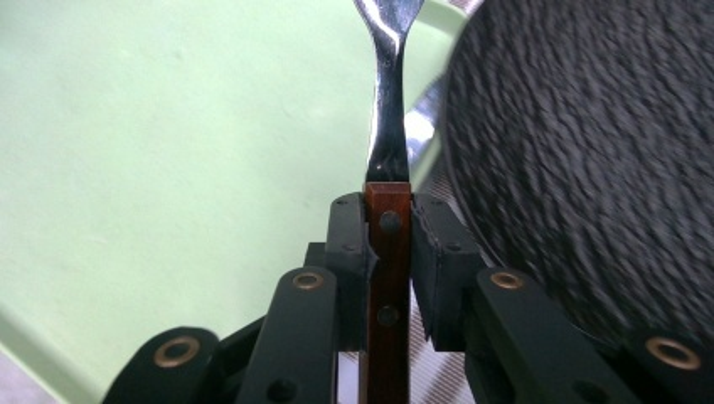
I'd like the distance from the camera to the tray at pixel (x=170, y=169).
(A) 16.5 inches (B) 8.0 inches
(B) 8.0 inches
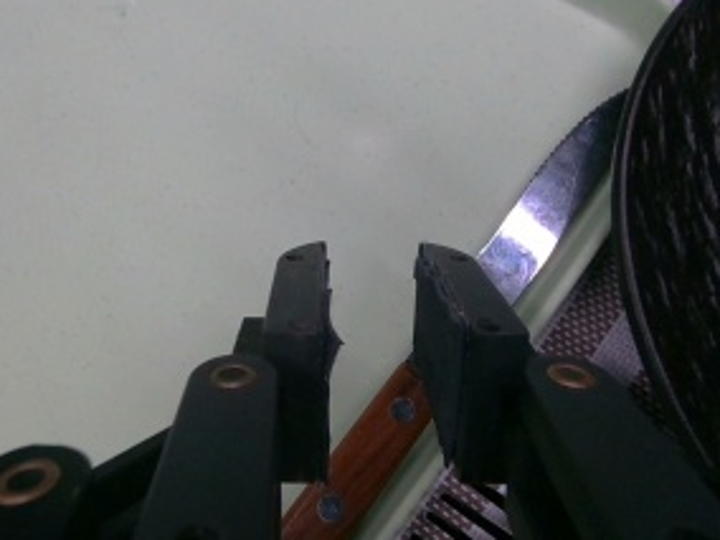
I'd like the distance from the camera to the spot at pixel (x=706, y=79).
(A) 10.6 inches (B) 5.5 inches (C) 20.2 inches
(B) 5.5 inches
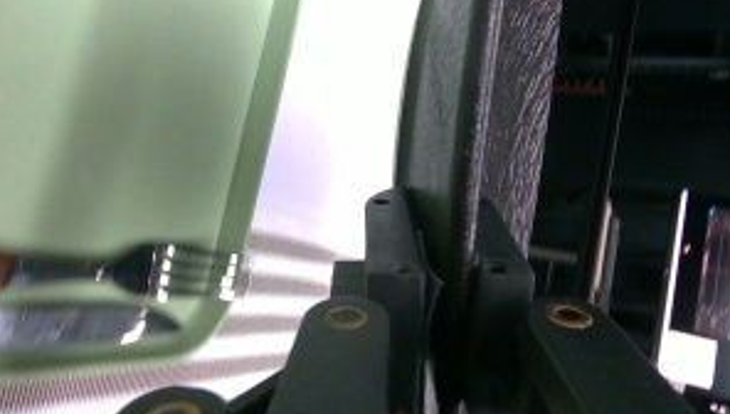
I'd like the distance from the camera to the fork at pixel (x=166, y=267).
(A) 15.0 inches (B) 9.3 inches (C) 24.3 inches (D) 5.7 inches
(B) 9.3 inches
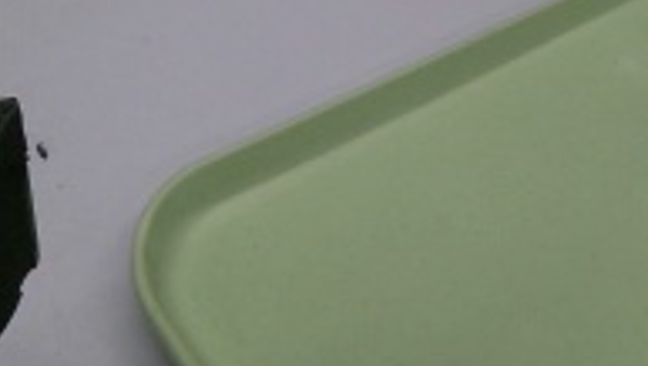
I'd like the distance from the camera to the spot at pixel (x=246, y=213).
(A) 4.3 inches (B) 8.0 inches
(B) 8.0 inches
